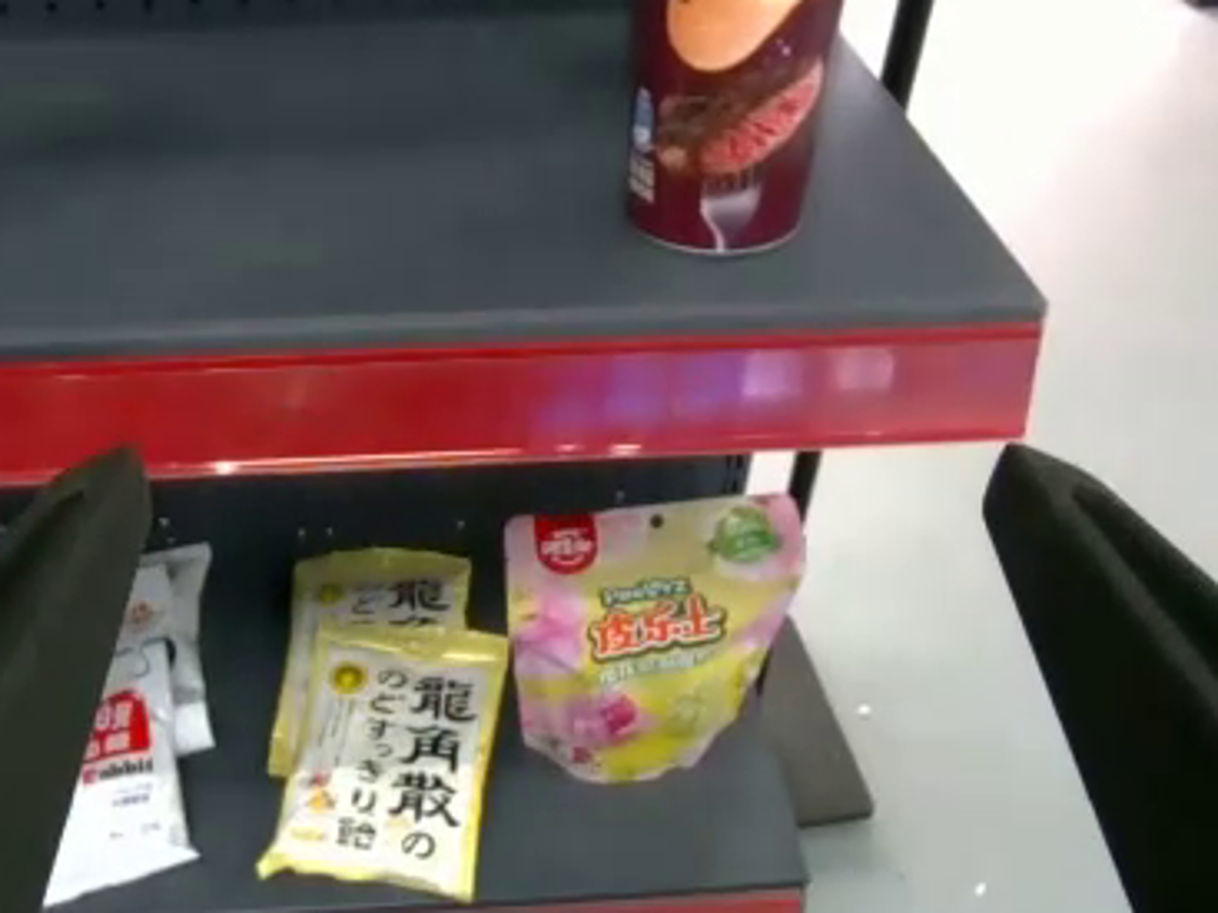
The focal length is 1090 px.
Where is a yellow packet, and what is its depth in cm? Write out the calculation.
Position in the image: (383, 798)
Endpoints: (307, 746), (484, 772)
Apparent span = √((484 − 307)² + (772 − 746)²) = 179 px
True span ≈ 12.0 cm
Distance = focal length × true span ÷ apparent span = 1090 × 12.0 ÷ 179 = 73.1 cm
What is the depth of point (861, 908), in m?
1.260
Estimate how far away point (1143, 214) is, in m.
2.266
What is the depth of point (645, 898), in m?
0.690
